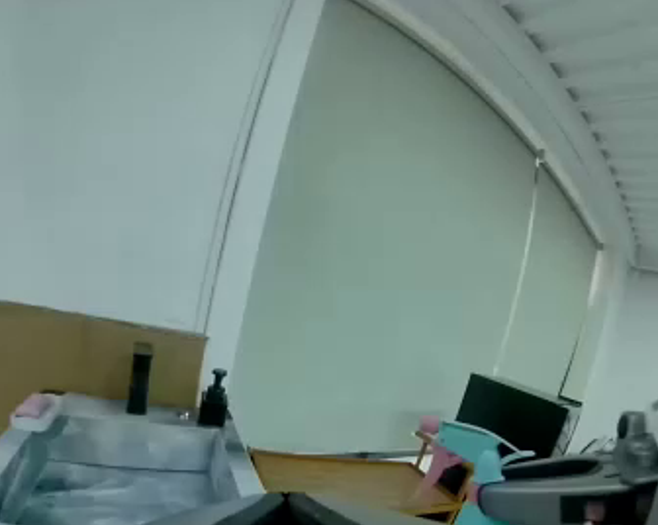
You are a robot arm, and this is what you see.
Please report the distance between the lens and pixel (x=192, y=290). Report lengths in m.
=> I'd say 0.73 m.
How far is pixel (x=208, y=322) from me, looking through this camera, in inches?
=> The camera is 29 in from pixel (x=208, y=322).
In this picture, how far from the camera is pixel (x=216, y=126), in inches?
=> Its depth is about 31 in.
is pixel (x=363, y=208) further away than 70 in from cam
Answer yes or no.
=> no
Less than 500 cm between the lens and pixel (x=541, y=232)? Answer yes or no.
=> yes
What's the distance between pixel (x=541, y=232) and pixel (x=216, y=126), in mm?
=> I get 2261 mm.
